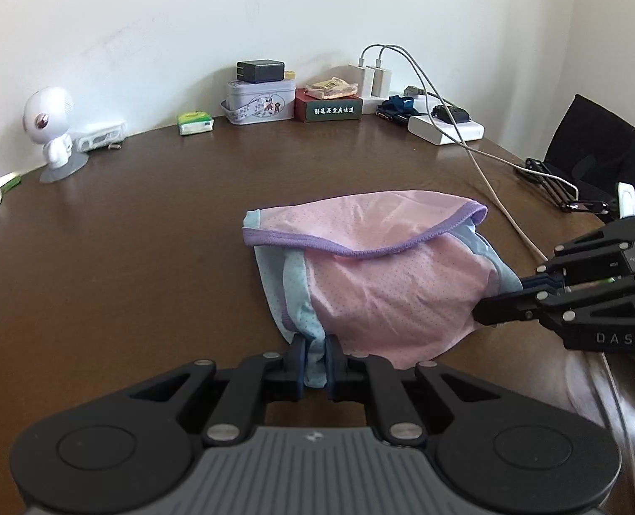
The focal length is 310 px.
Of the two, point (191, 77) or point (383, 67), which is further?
point (383, 67)

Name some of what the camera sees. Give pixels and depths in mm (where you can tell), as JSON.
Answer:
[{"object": "garment", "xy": [370, 274], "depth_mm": 156}, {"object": "white cable", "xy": [497, 201]}]

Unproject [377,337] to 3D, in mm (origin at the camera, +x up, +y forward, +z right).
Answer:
(-41, 155, 31)

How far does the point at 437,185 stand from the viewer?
1.075 feet

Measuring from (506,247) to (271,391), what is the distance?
257 millimetres

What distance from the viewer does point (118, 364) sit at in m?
0.15

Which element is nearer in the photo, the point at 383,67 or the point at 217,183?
the point at 217,183

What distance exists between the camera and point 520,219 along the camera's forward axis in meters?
0.30

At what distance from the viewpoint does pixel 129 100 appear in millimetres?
383

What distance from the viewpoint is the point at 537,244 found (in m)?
0.27

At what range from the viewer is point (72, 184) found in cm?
29.8

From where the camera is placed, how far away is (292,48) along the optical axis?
44.8cm

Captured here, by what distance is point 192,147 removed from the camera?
0.37m

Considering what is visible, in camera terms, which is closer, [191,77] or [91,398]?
[91,398]

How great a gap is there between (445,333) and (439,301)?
0.071 ft

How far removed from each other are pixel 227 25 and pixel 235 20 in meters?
0.02

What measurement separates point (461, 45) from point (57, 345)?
85.1 centimetres

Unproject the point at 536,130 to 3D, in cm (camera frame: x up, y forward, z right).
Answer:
(47.1, 87.3, 80.1)
